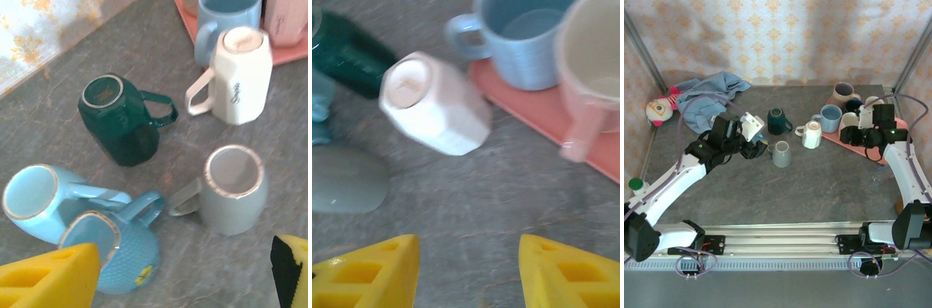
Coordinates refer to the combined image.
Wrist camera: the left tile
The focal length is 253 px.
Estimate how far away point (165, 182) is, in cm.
34.0
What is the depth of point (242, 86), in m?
0.30
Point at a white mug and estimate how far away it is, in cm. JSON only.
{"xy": [242, 71], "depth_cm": 28.6}
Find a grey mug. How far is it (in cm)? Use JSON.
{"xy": [236, 186], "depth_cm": 22.2}
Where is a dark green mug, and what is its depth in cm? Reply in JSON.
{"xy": [117, 118], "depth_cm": 27.5}
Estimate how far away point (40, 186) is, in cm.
24.2
